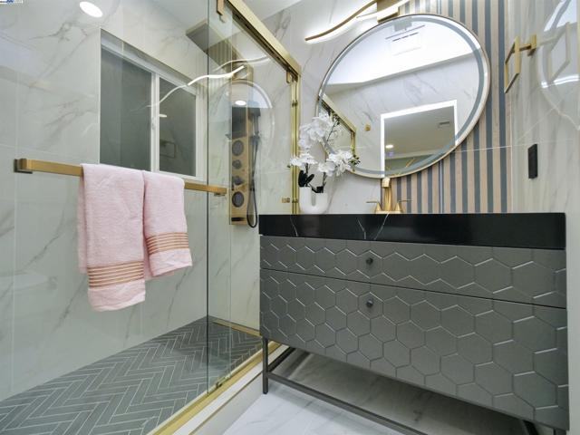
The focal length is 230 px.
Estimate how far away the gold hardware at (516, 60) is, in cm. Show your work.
Endpoints: (536, 35), (504, 86)
Real size ≈ 21.8 cm
Size in the image = √((536 - 504)² + (86 - 35)²) = 60 px
Distance from the camera = focal length × real size / size in the image = 230 × 21.8 / 60 = 83.6 cm
